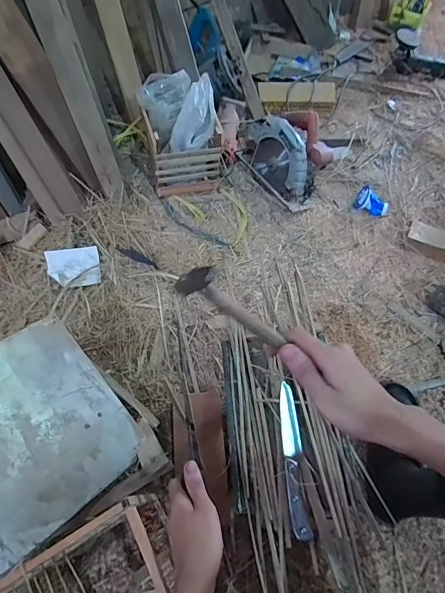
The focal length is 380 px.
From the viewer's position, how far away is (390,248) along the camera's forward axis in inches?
41.07

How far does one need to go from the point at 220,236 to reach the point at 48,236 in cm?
47.0

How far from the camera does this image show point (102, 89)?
50.53 inches

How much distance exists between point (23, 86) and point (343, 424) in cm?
99.4

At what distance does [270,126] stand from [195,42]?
0.43m

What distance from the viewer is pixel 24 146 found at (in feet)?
3.07

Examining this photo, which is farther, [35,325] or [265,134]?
[265,134]

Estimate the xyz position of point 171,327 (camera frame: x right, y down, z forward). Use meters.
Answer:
(-0.123, 0.076, 0.928)

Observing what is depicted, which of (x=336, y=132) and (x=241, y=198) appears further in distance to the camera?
(x=336, y=132)

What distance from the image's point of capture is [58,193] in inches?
40.23

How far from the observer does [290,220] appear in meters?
1.11

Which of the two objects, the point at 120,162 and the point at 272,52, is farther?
the point at 272,52

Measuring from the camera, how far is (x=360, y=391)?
1.176 ft

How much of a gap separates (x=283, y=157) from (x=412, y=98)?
70.7 cm

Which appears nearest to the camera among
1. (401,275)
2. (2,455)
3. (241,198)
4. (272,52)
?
(2,455)

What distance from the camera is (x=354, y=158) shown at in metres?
1.23

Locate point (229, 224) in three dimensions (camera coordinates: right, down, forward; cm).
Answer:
(1.9, -20.6, 109.0)

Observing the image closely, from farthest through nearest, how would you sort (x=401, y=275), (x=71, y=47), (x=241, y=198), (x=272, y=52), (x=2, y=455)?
1. (x=272, y=52)
2. (x=241, y=198)
3. (x=401, y=275)
4. (x=71, y=47)
5. (x=2, y=455)

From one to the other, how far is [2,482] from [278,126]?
1.01 metres

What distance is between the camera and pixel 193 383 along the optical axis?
86.6cm

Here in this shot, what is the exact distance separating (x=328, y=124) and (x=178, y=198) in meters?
0.59

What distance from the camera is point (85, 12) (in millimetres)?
1101

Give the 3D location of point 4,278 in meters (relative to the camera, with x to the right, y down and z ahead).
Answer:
(-0.571, -0.047, 1.003)
